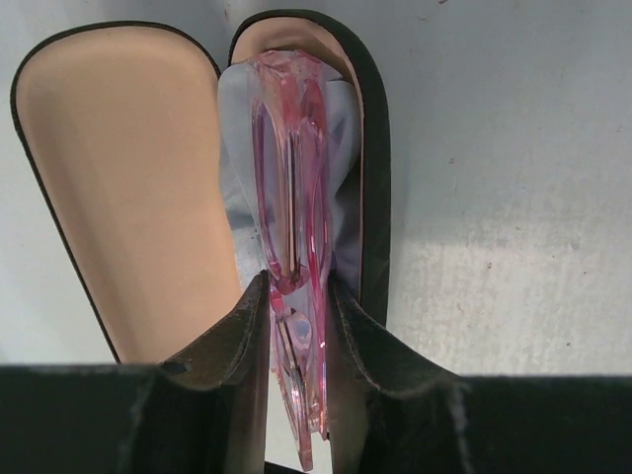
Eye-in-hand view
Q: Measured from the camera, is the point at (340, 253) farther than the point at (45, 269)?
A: no
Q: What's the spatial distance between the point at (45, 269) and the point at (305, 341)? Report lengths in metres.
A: 0.182 m
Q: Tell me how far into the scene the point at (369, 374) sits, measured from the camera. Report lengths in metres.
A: 0.069 m
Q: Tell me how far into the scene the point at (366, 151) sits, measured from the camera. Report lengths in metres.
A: 0.120 m
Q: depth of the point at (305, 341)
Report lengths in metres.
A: 0.135 m
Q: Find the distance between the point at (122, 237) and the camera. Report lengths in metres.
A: 0.149 m
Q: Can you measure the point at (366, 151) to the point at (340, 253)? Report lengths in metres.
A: 0.030 m
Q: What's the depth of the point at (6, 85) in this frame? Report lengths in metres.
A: 0.177 m
